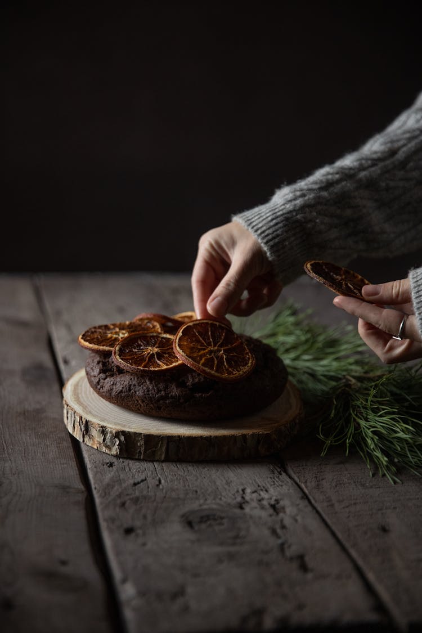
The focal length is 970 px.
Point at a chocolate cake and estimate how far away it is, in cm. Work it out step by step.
Position in the image: (191, 387)
Opposite edges: (92, 387), (284, 387)
Span in the image = 284 - 92 = 192 px
Physical span ~ 17.0 cm
Depth = focal length * physical span / span in the image = 970 * 17.0 / 192 = 85.9 cm
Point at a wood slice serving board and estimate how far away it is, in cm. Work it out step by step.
Position in the image: (178, 433)
Opposite edges: (64, 421), (294, 435)
Span in the image = sqrt((294 - 64)**2 + (435 - 421)**2) = 230 px
Physical span ~ 20.0 cm
Depth = focal length * physical span / span in the image = 970 * 20.0 / 230 = 84.3 cm
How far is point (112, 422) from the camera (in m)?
0.843
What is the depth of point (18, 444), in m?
0.859
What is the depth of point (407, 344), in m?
0.865
